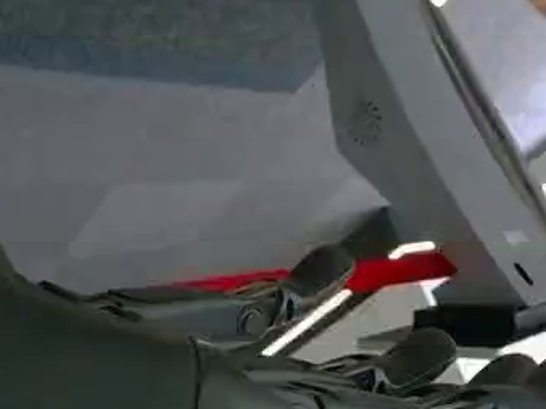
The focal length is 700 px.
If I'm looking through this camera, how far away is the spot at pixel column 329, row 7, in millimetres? 1448
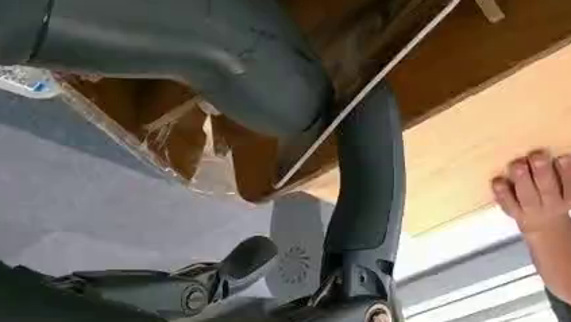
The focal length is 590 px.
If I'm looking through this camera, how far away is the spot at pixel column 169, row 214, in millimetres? 2200
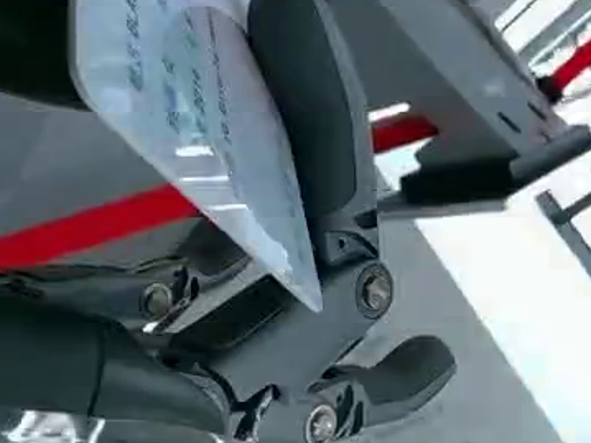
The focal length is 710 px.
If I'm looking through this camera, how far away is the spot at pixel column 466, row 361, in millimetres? 3055
